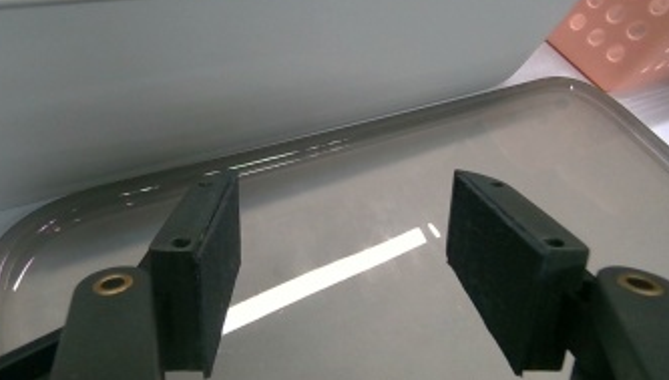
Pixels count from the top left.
[request] Would you say the spot at (256,320) lies more than 0.28 m from where the camera is?
[reply] no
[request] What is the true 3D distance from the grey tray at (577,169) to the spot at (635,69)?
[reply] 0.088 m
[request] The spot at (523,149) is how far from the camera?
[reply] 0.222 m
[request] the grey tray at (577,169) further than 0.16 m from cam
[reply] yes
[request] How far does the spot at (133,208) lie from the point of view of this shot?
[reply] 0.143 m
[request] Camera distance of the spot at (352,125)?
[reply] 0.191 m
